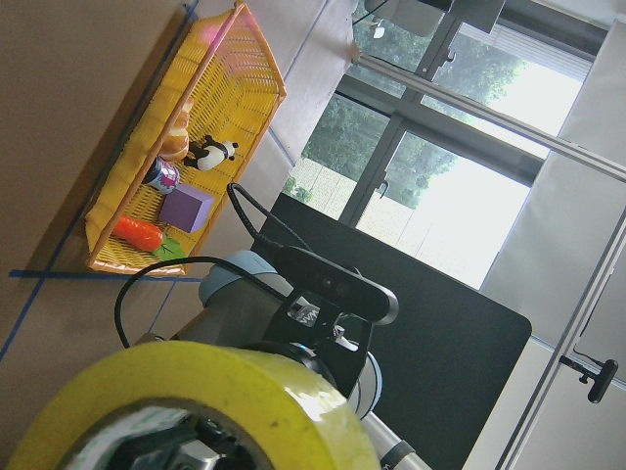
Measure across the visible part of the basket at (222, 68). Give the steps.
Physical size ≈ 40.2 cm
Edge pixels: (120, 272), (257, 26)
Size in the image = √((257 − 120)² + (272 − 26)²) = 282 px
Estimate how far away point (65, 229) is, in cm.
59.4
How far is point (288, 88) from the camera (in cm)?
107.3
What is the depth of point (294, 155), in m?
1.371
